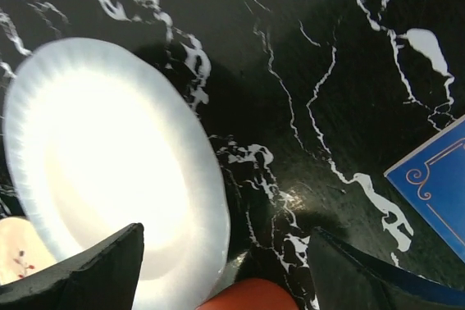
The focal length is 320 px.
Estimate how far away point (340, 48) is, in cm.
16.3
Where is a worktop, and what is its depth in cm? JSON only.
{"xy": [313, 88], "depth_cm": 17.5}
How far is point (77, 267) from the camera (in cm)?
9.3
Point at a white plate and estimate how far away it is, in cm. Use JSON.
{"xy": [108, 170], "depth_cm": 24.9}
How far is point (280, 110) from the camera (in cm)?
18.8
